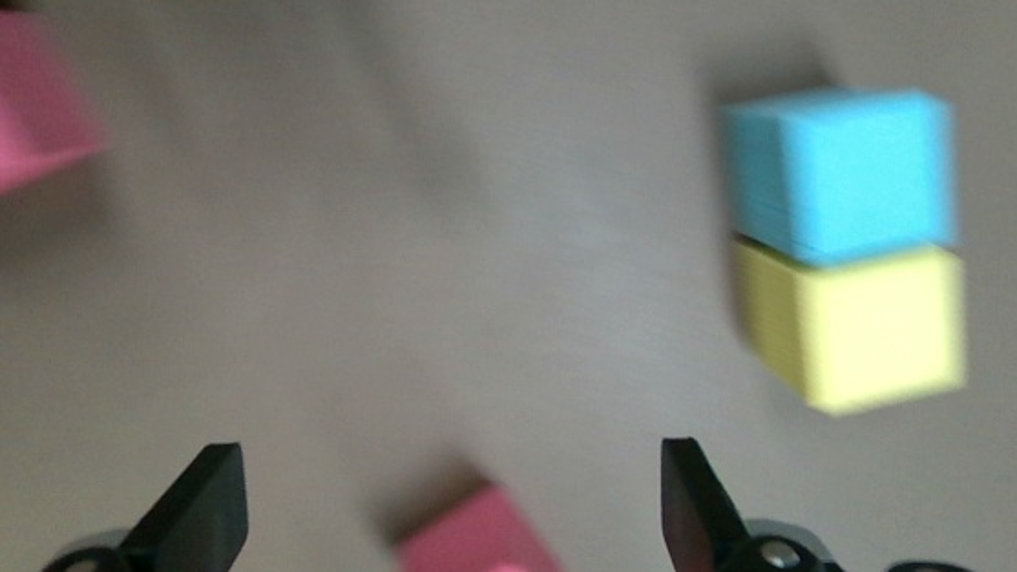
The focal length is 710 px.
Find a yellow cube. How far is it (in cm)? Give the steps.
Pixel: (864, 335)
Edge pixels: (851, 264), (851, 412)
Size in the image = 412 - 264 = 148 px
Actual size ≈ 6.3 cm
Distance = focal length · actual size / size in the image = 710 · 6.3 / 148 = 30.2 cm
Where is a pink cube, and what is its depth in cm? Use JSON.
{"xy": [479, 567], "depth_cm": 29.3}
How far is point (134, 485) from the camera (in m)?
0.321
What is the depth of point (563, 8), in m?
0.307
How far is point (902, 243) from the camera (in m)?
0.286
